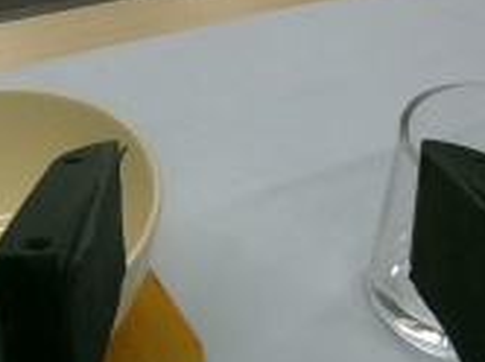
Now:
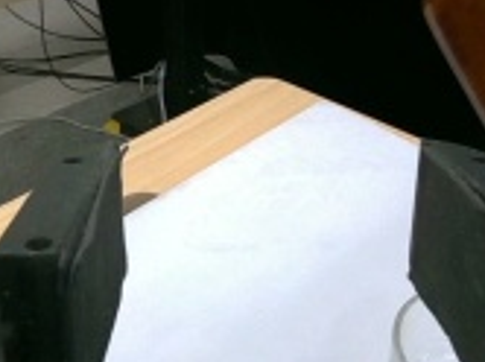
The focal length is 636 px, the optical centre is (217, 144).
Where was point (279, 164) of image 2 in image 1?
out of view
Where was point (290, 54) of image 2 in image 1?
out of view
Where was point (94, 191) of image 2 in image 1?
on the gripper
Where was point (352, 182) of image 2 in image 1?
out of view
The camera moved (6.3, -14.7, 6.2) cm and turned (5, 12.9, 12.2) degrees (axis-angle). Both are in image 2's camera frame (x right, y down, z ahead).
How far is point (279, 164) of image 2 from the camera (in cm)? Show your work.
Same point in image 1: out of view, so can't triangulate
Depth by eye ~ 52.2 cm
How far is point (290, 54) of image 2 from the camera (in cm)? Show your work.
Same point in image 1: out of view, so can't triangulate
Depth by eye ~ 153.3 cm
